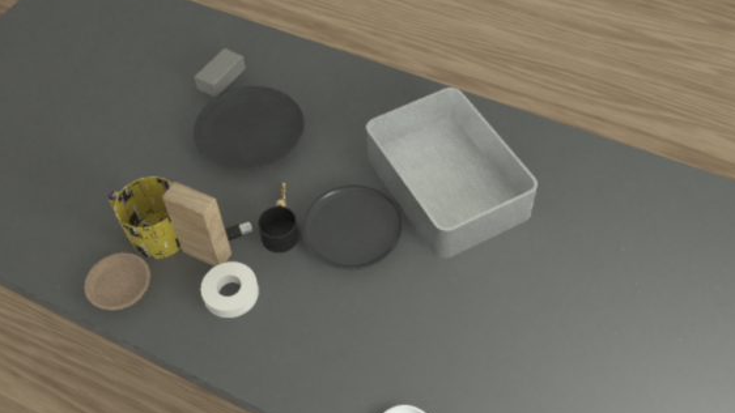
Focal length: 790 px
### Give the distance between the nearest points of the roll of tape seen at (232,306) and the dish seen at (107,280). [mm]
71

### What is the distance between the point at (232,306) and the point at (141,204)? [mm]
206

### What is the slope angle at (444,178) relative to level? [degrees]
0

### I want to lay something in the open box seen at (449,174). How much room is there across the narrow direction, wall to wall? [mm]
146

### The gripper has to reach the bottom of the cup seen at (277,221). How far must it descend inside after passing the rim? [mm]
31

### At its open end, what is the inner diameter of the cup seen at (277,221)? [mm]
49

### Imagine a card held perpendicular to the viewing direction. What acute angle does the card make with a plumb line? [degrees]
54

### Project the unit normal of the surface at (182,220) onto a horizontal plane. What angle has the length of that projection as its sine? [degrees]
90

